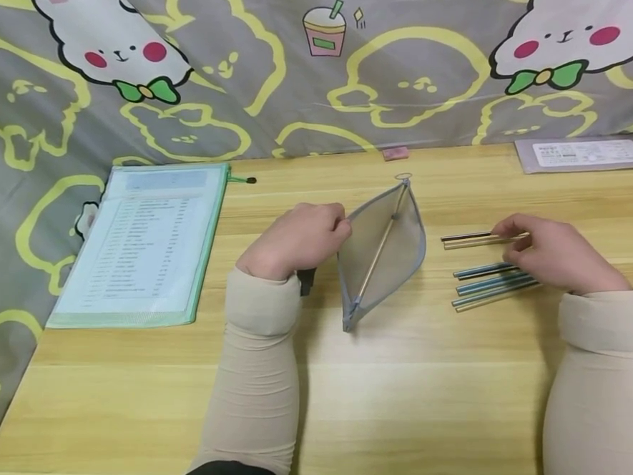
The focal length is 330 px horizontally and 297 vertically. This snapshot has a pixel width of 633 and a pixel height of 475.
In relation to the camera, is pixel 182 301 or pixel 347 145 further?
pixel 347 145

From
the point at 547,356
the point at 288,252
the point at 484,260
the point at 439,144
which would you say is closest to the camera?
the point at 288,252

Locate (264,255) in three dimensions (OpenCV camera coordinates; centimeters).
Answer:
(-5.0, 1.9, 32.5)

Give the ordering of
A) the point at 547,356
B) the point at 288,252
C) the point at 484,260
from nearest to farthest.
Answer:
the point at 288,252
the point at 547,356
the point at 484,260

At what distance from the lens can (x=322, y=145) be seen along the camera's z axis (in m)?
0.612

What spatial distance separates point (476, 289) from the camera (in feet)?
1.488

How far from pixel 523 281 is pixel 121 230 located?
0.652 meters

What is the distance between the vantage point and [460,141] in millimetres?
580

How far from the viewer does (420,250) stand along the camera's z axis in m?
0.401

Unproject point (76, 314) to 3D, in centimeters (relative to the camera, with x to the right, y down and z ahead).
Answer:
(-36.1, 12.8, 53.3)

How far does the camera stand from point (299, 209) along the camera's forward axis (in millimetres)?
376

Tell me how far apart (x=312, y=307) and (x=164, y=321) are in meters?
0.217

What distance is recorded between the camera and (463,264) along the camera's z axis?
18.72 inches

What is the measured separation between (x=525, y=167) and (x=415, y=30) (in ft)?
1.021

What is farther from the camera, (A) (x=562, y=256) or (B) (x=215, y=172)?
(B) (x=215, y=172)

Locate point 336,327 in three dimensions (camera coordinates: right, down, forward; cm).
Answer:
(2.8, 13.8, 46.4)

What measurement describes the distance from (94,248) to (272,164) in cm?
34.4

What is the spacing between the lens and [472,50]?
424 millimetres

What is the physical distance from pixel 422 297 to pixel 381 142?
0.315 m

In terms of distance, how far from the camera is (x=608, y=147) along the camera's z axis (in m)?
0.532

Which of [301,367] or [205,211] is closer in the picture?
[301,367]

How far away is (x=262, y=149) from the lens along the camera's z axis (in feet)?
2.055

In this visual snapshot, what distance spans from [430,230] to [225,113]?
39.0 cm
